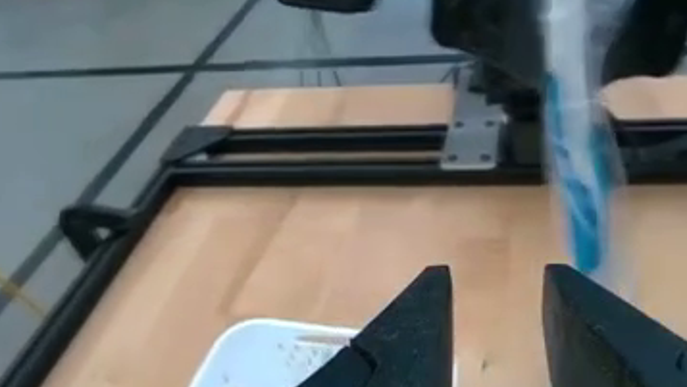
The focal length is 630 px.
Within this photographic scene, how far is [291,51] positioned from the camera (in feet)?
9.062

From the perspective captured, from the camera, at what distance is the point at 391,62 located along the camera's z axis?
251.6cm

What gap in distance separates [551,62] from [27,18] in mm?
4095

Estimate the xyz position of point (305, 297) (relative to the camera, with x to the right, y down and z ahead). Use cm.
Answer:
(-2.9, 8.3, 50.9)

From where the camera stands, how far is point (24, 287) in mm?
1946

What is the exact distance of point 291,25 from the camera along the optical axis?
2.942 m

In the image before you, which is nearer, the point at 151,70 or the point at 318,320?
the point at 318,320

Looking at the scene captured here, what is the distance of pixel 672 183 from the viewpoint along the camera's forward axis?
1.652ft

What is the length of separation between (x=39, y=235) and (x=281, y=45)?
1266 mm

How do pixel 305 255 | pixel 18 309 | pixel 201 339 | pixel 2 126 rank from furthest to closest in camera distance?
pixel 2 126 → pixel 18 309 → pixel 305 255 → pixel 201 339

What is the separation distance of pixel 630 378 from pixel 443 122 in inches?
23.15

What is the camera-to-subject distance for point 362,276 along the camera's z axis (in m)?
0.511

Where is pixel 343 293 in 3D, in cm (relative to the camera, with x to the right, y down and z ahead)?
(0.2, 7.9, 50.4)

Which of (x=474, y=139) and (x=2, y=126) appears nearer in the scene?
(x=474, y=139)

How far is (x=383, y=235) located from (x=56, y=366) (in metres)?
0.272

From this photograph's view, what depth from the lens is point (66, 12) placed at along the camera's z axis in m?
3.649

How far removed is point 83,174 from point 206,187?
1.863m

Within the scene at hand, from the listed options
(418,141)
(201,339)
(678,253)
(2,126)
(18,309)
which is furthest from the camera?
(2,126)

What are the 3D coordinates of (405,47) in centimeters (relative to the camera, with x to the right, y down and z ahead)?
(26.2, -61.2, 258.7)

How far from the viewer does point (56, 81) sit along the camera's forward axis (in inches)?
117.65

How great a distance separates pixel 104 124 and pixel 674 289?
249.3 cm

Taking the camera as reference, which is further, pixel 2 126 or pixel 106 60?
pixel 106 60

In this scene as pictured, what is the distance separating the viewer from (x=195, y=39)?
303.7 centimetres
